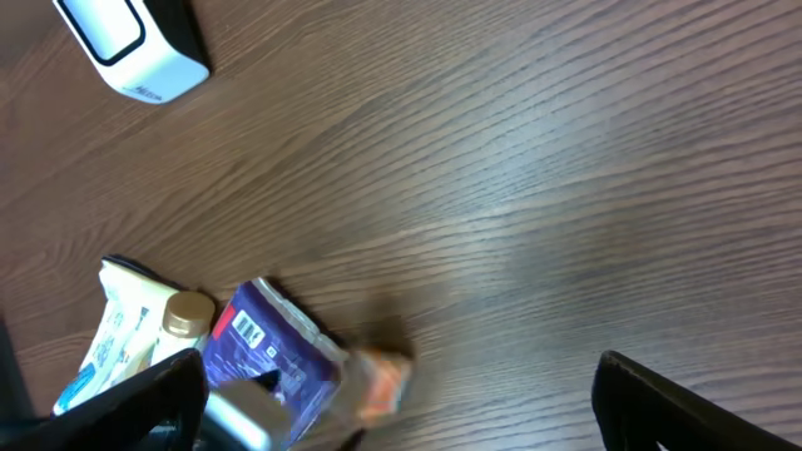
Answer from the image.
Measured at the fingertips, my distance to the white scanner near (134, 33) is 418 millimeters.
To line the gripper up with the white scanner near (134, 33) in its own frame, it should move 242 millimeters to the left and 77 millimeters up.
